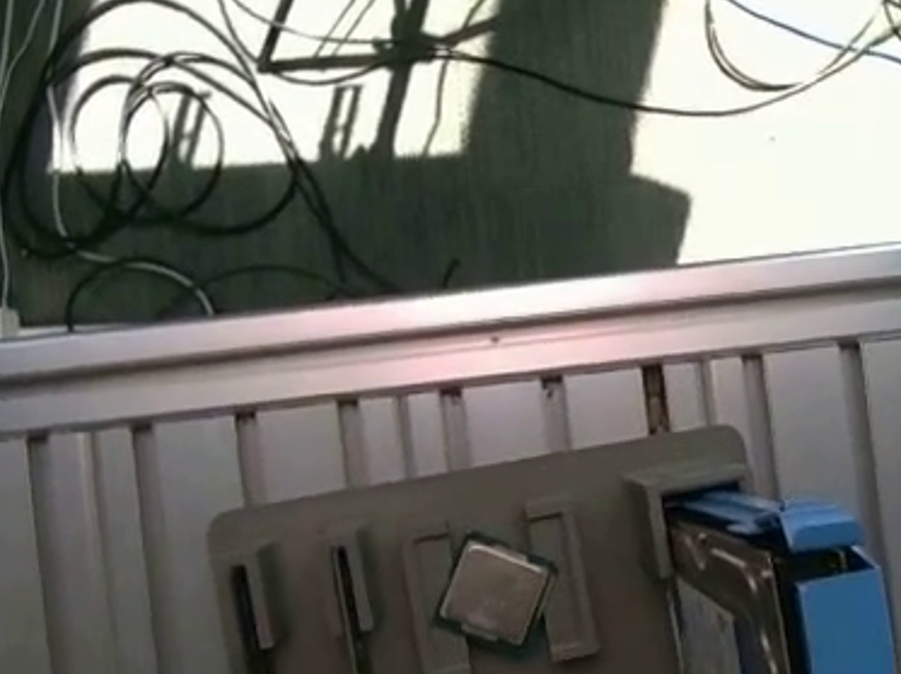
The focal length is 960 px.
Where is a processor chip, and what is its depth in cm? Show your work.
Pixel: (493, 593)
Edge pixels: (449, 576), (538, 609)
Apparent size = sqrt((538 - 449)**2 + (609 - 576)**2) = 95 px
Real size ~ 3.5 cm
Depth = focal length * real size / apparent size = 960 * 3.5 / 95 = 35.4 cm
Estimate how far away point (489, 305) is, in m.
0.376
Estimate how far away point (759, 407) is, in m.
0.382
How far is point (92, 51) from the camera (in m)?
1.219
